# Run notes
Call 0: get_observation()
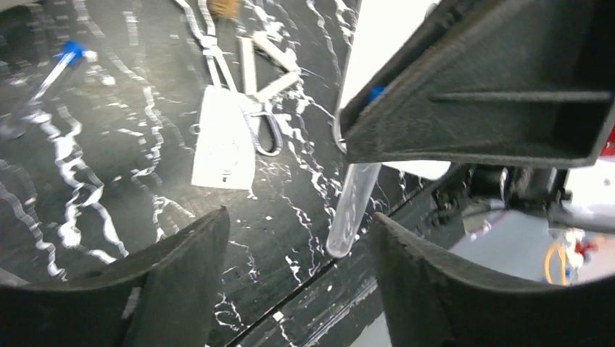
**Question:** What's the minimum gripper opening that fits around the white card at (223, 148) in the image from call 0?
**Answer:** About 5 cm.

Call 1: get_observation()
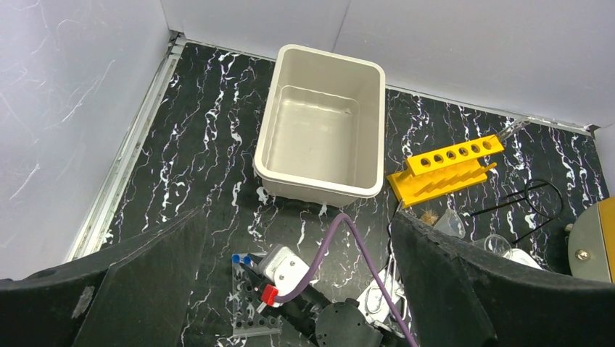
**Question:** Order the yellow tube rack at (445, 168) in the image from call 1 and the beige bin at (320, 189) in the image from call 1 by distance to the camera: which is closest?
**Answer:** The closer one is the beige bin.

